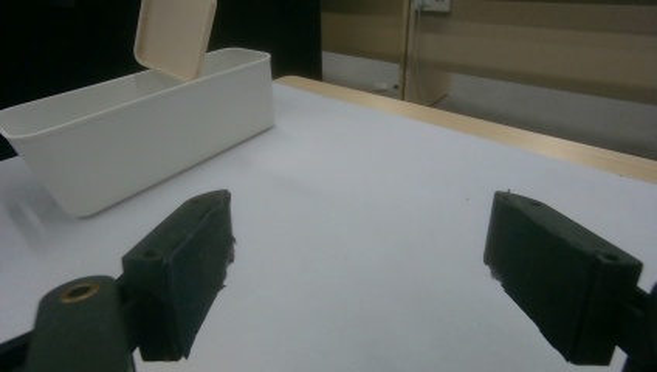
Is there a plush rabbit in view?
No

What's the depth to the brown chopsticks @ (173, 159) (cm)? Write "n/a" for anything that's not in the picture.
n/a

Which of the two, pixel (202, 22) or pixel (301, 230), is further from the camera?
Pixel (202, 22) sits farther back.

